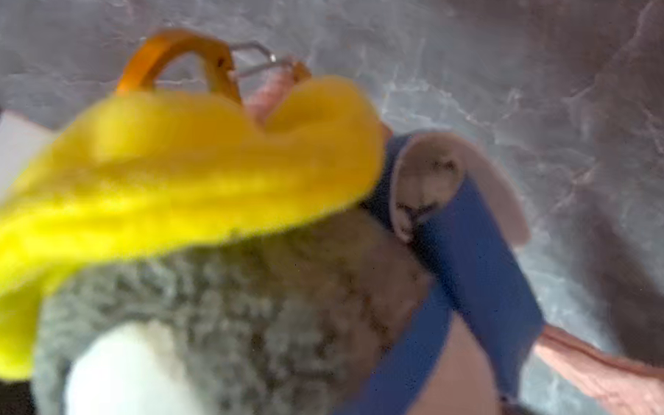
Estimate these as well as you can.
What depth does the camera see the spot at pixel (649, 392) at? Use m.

about 0.159 m

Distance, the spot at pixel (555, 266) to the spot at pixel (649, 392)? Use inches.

about 1.9 in

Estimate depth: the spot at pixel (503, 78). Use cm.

about 17.7 cm

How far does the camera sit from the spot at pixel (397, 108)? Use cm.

about 19.0 cm

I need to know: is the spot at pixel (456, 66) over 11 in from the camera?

nope

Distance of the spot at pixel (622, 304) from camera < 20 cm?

yep

